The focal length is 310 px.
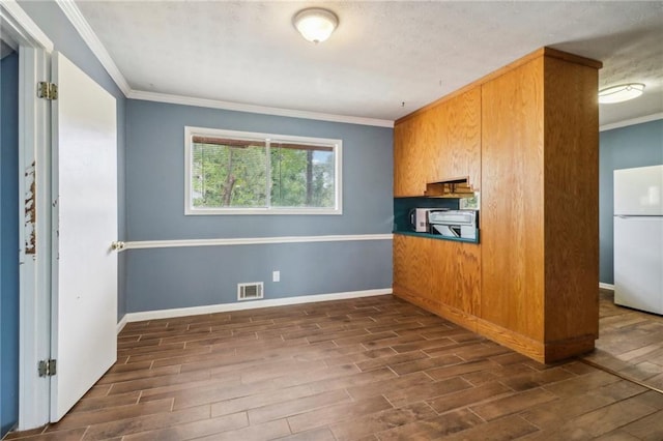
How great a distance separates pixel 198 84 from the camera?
120 inches

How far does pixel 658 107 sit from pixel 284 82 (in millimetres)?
4413

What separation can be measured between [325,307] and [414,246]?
1.37m

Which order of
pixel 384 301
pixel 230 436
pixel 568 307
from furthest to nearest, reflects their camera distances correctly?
pixel 384 301 > pixel 568 307 > pixel 230 436

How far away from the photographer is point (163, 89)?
319cm

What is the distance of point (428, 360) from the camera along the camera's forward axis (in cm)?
241

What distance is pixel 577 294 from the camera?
2.51 meters

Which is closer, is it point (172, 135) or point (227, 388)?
point (227, 388)

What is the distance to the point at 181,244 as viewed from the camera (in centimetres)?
342

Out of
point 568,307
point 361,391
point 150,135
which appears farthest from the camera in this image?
point 150,135

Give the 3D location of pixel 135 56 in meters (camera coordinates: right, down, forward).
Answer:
(-1.60, -1.34, 2.51)

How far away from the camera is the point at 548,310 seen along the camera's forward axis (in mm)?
2385

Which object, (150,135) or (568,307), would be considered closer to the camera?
(568,307)

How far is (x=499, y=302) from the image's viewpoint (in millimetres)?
2736

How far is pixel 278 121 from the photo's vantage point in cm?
382

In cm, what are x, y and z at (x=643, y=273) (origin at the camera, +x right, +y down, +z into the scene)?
(362, 62, 356)

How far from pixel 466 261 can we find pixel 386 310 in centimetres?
112

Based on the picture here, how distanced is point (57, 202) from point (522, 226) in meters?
3.19

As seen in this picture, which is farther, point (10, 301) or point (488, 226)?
point (488, 226)

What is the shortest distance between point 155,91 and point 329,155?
210cm

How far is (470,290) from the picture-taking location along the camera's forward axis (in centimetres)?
305

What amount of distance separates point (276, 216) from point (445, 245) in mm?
2027

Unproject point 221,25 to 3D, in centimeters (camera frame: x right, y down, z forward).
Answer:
(-74, -132, 207)
